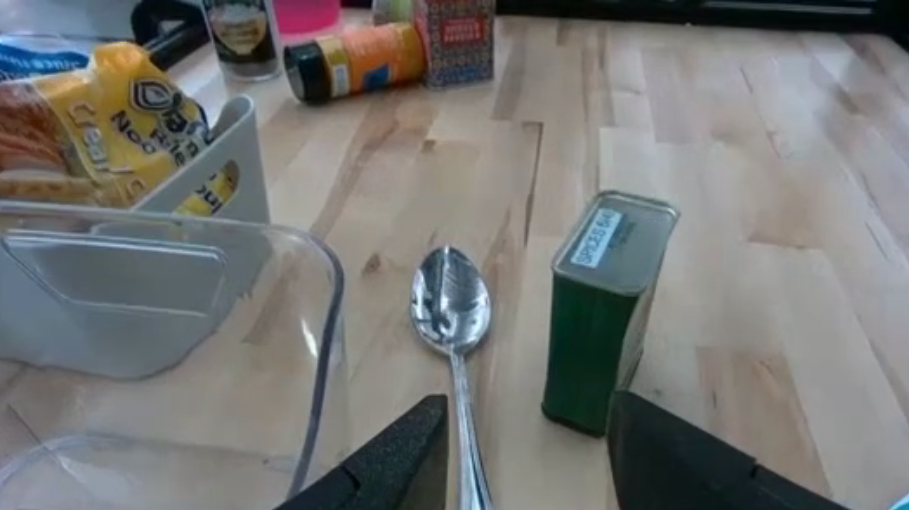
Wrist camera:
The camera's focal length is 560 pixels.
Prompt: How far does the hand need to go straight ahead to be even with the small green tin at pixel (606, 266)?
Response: 89 millimetres.

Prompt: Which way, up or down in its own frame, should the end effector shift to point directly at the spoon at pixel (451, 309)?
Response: Down.

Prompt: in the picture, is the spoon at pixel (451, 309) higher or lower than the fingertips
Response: Higher.

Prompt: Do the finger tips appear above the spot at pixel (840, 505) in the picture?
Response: Yes.

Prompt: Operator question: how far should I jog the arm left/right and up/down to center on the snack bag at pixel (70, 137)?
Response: Left: 171 millimetres, then up: 47 millimetres.

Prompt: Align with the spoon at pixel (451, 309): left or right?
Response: Left.

